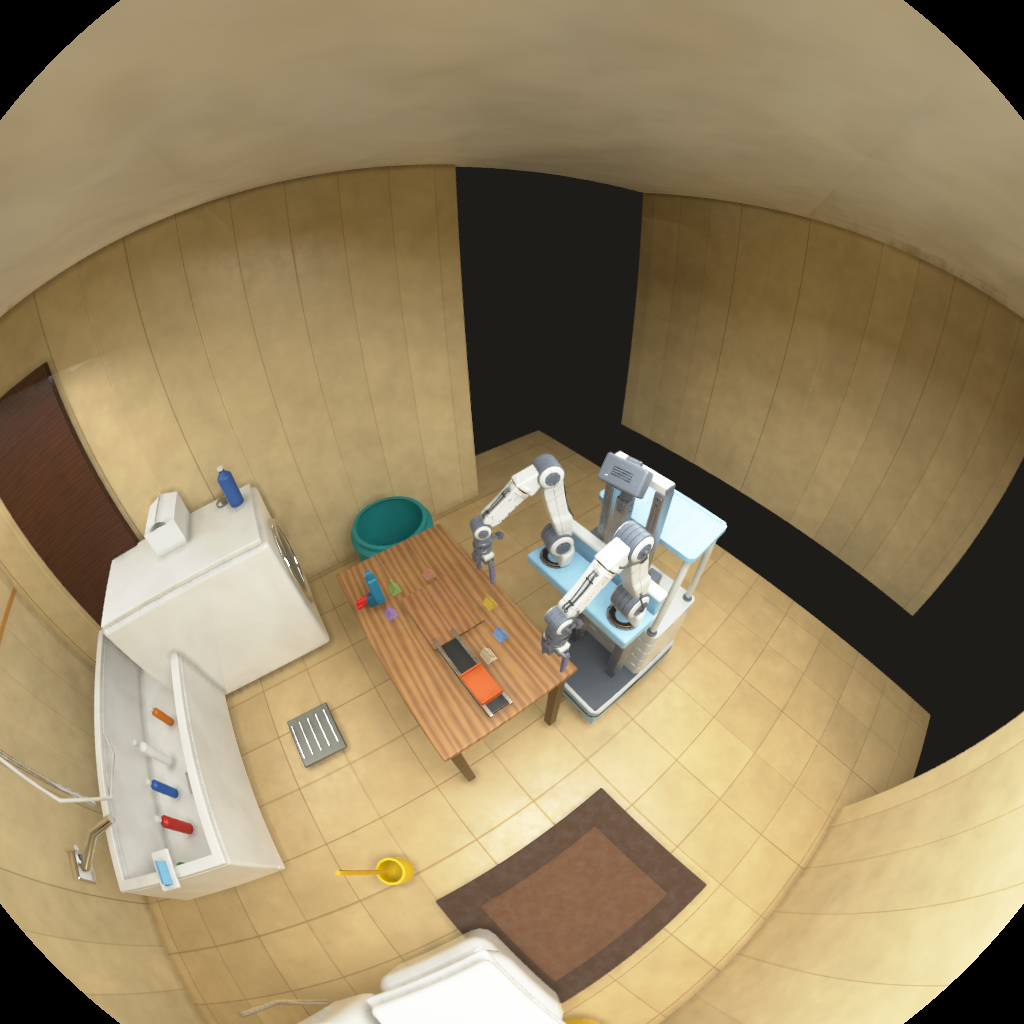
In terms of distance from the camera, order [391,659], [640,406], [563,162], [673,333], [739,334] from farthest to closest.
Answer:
[640,406]
[673,333]
[739,334]
[563,162]
[391,659]

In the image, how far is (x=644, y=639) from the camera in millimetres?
1710

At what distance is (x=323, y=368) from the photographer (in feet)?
6.641

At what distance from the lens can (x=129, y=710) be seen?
1.431 m

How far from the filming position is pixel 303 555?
8.533 feet

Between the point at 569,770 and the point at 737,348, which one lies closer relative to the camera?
the point at 569,770

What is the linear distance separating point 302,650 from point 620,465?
7.377ft

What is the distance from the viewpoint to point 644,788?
159.7 cm

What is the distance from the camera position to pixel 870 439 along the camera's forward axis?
2.110m

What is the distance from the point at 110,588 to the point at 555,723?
271.7 cm

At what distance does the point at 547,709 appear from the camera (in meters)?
1.790

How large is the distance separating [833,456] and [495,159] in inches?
131.43

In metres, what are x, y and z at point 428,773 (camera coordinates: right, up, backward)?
(-0.442, -1.385, -1.705)

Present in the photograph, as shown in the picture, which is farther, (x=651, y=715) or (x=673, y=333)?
(x=673, y=333)

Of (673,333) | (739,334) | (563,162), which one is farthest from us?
(673,333)

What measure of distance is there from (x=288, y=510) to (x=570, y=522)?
1.984 m

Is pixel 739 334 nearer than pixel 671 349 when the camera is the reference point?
Yes

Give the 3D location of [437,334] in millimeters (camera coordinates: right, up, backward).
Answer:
(-496, 1183, -2374)

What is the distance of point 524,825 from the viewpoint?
1.493m

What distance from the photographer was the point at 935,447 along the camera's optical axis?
1.618 m

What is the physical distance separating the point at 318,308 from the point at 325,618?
6.633 ft

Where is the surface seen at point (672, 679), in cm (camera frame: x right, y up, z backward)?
(97.7, -102.0, -207.8)

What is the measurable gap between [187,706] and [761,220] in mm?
5015
